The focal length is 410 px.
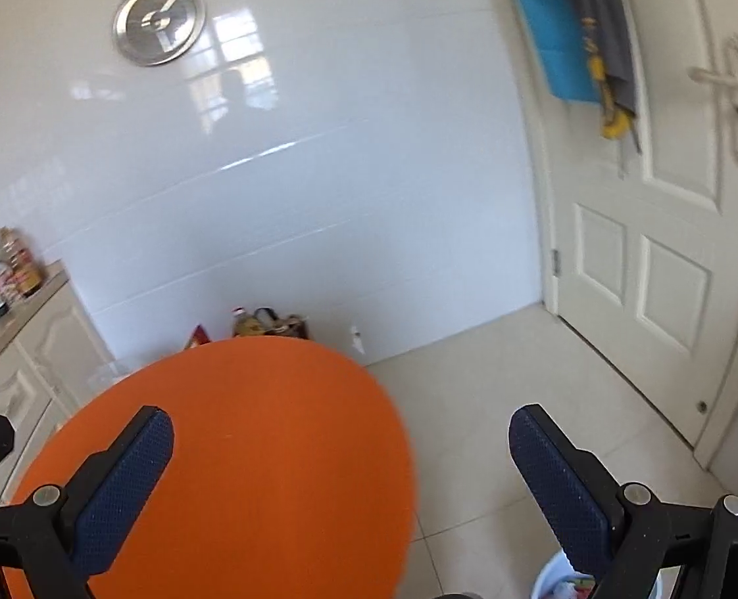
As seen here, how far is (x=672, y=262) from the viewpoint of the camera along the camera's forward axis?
84.8 cm

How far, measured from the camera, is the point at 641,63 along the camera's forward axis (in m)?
0.67

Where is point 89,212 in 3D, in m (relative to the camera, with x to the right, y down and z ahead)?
(-0.953, -0.300, 1.136)

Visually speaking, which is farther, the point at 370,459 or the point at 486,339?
the point at 486,339

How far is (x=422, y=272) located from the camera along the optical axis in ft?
4.97

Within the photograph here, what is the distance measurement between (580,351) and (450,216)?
708 mm

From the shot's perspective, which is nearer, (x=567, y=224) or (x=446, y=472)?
(x=446, y=472)

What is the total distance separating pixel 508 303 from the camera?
167.0 cm

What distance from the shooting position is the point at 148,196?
1172 millimetres

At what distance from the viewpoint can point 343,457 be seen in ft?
1.27

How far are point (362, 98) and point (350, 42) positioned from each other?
0.20 m

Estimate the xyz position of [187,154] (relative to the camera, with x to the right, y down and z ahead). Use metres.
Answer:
(-0.573, -0.466, 1.145)

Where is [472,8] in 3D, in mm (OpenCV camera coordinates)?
(379, -993, 1105)

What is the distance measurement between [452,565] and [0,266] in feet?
5.45

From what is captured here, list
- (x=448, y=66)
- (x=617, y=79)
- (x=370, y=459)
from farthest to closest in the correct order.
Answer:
(x=448, y=66)
(x=617, y=79)
(x=370, y=459)

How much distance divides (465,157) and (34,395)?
1.61 m

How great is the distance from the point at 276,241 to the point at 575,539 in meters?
1.34

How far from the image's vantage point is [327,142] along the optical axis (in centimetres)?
123.3

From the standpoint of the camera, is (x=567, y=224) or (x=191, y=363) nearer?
(x=191, y=363)

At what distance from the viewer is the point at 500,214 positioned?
4.841 ft

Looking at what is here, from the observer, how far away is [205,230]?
1.27m

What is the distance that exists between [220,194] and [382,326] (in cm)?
77.9

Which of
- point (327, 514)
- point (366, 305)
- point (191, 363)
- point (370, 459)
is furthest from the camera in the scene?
point (366, 305)
